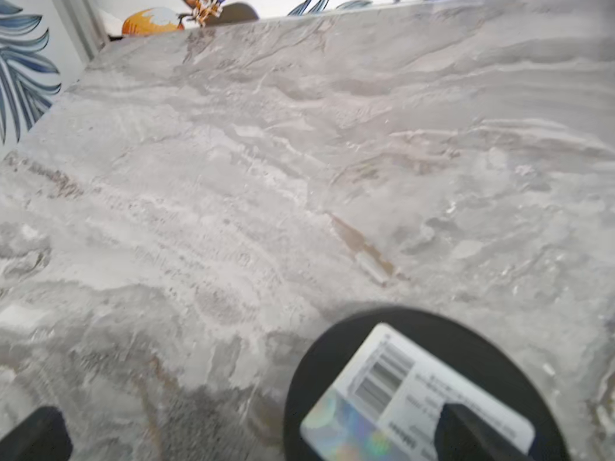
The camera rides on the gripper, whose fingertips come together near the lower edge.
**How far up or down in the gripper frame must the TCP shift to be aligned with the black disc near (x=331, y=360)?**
0.8 in down

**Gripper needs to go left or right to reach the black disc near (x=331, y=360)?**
Right

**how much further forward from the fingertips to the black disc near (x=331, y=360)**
Around 1.6 in

